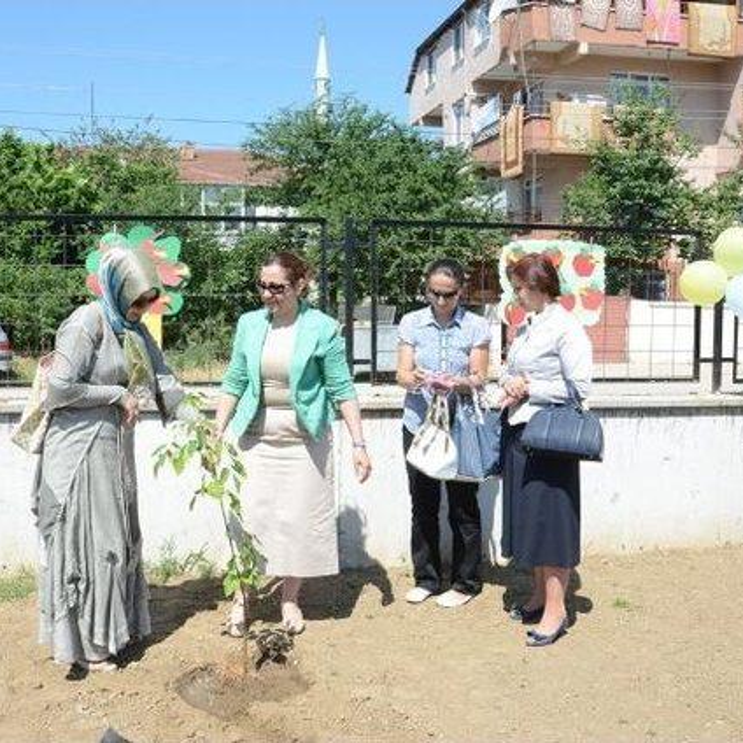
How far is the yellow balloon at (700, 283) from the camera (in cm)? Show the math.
Edges: (678, 282), (727, 282)
Real size ≈ 30.1 cm
Size in the image = 727 − 678 = 49 px
Focal length ≈ 880 px
Distance from the camera = focal length × real size ÷ size in the image = 880 × 30.1 ÷ 49 = 540.6 cm
